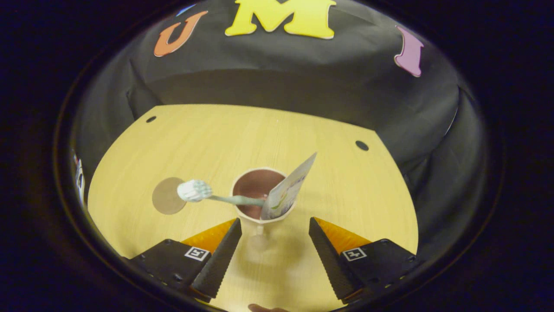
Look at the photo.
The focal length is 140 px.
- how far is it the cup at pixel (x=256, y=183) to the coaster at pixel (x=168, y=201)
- 20.3 cm.
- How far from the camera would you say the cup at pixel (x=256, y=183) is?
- 20.6 cm.
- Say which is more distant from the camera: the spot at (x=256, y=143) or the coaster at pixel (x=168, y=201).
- The spot at (x=256, y=143).
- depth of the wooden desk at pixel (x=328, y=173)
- 30.8 cm.
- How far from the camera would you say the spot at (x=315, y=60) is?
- 31.9 cm.
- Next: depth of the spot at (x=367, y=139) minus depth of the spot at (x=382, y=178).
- 13.6 cm.
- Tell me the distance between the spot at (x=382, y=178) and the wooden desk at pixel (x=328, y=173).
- 18.2 cm.
